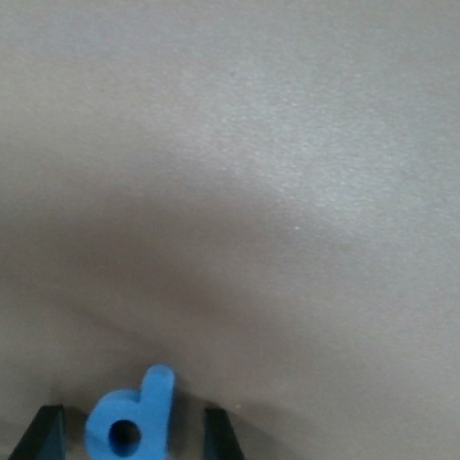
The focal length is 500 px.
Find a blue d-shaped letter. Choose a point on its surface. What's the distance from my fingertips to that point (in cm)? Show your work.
Where the fingertips would meet: pixel (138, 436), depth ≈ 16.4 cm
Blue d-shaped letter: pixel (126, 427), depth ≈ 15.5 cm
Ahead = object depth - fingertip depth = 15.5 - 16.4 = -0.9 cm
Right of the fingertips ≈ -0.3 cm
Down from the fingertips ≈ -0.6 cm
Distance = √(ahead² + right² + down²) = √((-0.9)² + (-0.3)² + (-0.6)²) = 1.1 cm
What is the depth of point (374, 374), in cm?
14.9
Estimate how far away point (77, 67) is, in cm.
14.2
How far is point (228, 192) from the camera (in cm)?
14.4
